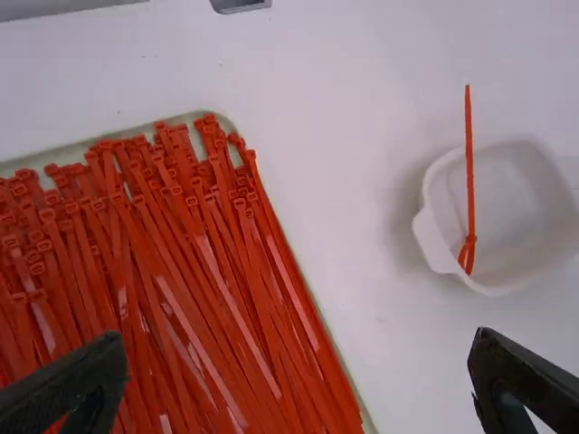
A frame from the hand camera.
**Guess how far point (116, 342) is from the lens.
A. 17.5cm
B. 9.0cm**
B

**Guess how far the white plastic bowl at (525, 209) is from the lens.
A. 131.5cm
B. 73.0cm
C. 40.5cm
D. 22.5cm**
C

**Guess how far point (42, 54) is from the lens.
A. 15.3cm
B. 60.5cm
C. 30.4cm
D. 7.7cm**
C

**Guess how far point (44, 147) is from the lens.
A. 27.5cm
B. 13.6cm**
A

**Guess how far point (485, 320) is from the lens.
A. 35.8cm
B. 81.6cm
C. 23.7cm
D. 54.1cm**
A

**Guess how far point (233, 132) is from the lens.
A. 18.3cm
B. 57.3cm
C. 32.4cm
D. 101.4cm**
C

